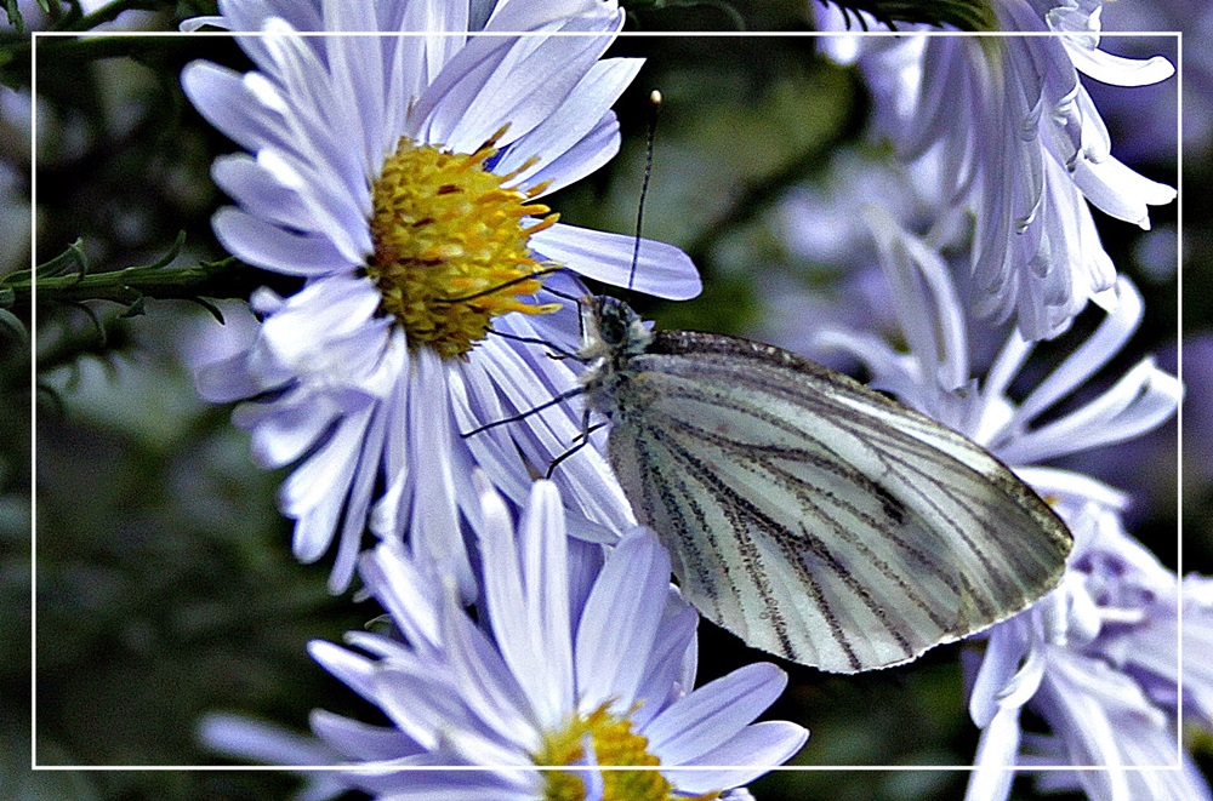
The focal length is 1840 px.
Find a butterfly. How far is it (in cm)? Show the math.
Location: (813, 497)
Endpoints: (584, 377), (1020, 610)
Size in the image = sqrt((1020 - 584)^2 + (610 - 377)^2) = 494 px
True size ≈ 2.5 cm
Distance from the camera = focal length * true size / size in the image = 1840 * 2.5 / 494 = 9.3 cm
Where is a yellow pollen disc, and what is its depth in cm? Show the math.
Location: (454, 245)
Endpoints: (432, 146), (471, 347)
Size in the image = sqrt((471 - 432)^2 + (347 - 146)^2) = 205 px
True size ≈ 1.0 cm
Distance from the camera = focal length * true size / size in the image = 1840 * 1.0 / 205 = 9.0 cm
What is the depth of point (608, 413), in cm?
9.3
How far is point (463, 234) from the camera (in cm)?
9.0
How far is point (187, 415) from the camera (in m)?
0.09
